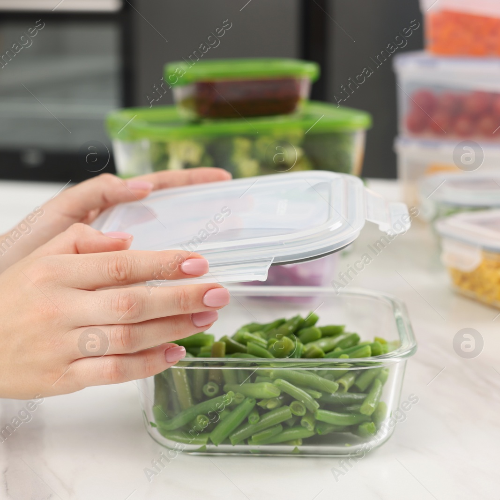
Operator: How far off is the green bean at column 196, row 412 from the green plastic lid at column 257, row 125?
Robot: 14.6 inches
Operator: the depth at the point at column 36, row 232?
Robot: 30.2 inches
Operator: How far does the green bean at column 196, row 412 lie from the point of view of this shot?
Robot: 23.5 inches
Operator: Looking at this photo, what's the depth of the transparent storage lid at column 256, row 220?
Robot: 24.4 inches
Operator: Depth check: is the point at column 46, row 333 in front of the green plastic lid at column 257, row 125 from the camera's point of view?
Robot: Yes
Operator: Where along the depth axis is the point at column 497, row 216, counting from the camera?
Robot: 34.0 inches
